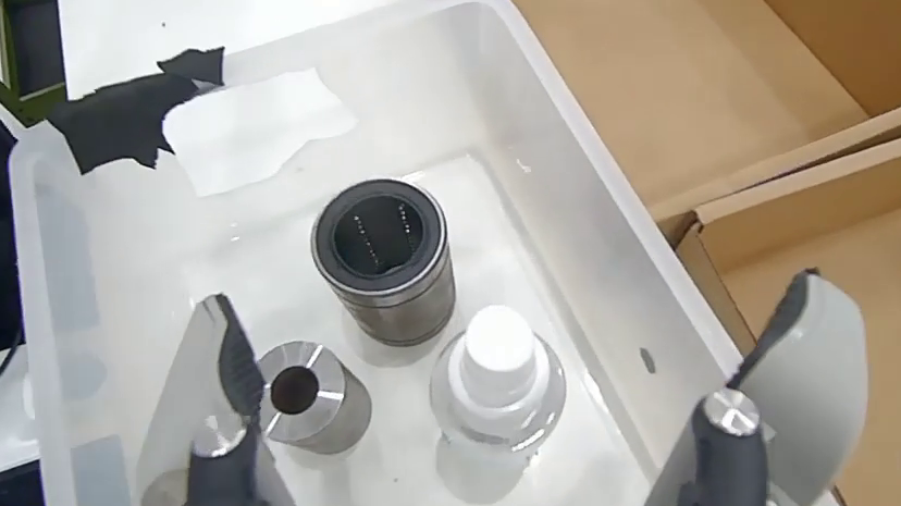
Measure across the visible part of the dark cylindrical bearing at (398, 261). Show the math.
Real span ≈ 4.7 cm
Opposite edges: (320, 271), (448, 255)
Span in pixels = √((448 - 320)² + (271 - 255)²) = 129 px
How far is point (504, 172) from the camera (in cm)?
28.0
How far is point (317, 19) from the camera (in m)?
0.339
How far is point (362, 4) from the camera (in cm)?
34.4
